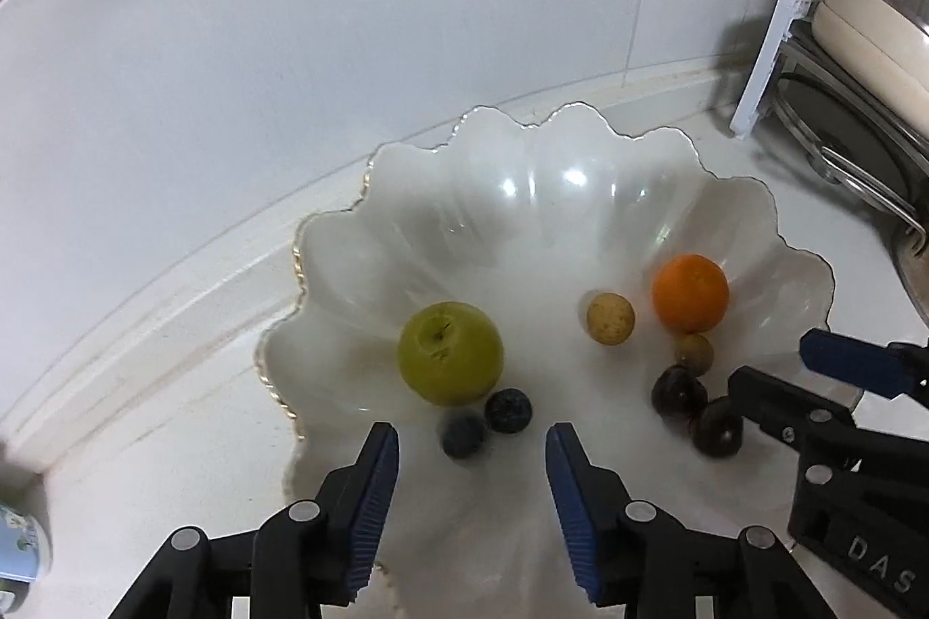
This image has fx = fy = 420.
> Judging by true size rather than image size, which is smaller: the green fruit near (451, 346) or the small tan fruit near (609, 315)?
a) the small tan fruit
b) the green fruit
a) the small tan fruit
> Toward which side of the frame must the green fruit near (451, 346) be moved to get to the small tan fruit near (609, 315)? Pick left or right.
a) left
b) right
b) right
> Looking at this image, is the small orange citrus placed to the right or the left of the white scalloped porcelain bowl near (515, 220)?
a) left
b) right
b) right
